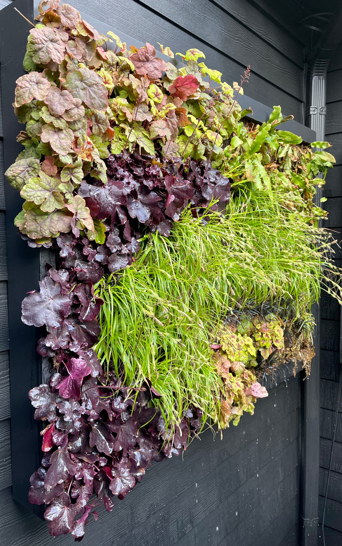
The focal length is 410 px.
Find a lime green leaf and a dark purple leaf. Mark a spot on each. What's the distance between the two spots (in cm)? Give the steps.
Lime green leaf: pixel (47, 222), depth: about 73.5 cm
Dark purple leaf: pixel (46, 305), depth: about 73.3 cm
Offset in the image plane: about 15.0 cm
Depth offset = 73.5 - 73.3 = 0.2 cm
Total distance = sqrt(offset in the image plane^2 + depth offset^2) = sqrt(15.0^2 + 0.2^2) = 15.0 cm
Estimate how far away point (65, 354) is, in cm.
77.0
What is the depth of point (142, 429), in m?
0.924
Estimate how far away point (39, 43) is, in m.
0.701
